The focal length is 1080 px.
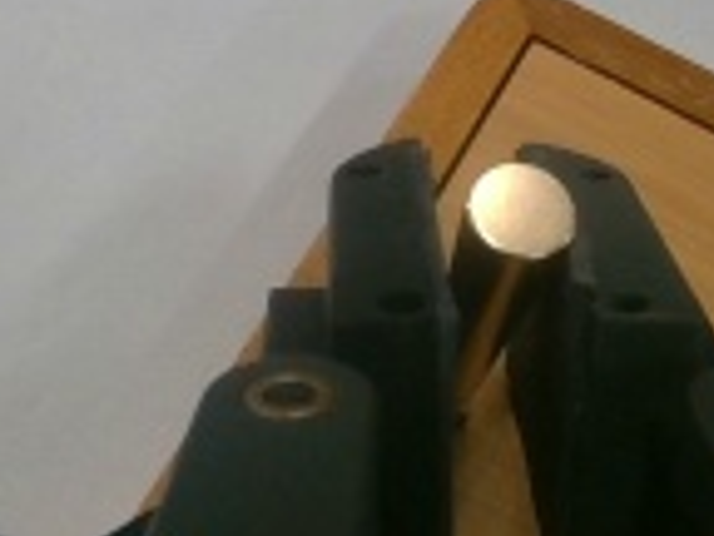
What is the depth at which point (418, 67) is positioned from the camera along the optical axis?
0.159 metres

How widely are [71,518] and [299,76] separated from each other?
6.9cm

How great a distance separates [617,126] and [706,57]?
5.7 centimetres

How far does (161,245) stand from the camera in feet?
0.448

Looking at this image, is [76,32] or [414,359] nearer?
[414,359]

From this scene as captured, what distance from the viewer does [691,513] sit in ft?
0.223

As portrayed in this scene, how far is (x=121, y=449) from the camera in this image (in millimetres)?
122

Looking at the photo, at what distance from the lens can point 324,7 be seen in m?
0.161

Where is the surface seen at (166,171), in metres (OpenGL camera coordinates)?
(-0.025, 0.013, -0.142)

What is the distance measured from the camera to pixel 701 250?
0.111m

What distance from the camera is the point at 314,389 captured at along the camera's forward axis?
0.237 feet

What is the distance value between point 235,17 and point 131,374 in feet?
0.192

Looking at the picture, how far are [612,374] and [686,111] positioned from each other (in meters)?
0.059

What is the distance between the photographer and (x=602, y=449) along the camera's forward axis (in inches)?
3.03

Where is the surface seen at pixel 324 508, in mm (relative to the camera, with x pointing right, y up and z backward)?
(-2, -14, -61)

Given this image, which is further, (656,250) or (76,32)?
(76,32)

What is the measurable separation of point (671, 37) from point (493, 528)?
0.106 metres

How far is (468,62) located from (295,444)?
7.6 centimetres

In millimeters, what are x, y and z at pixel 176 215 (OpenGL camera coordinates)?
(-23, 7, -139)

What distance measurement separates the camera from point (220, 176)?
0.143 meters
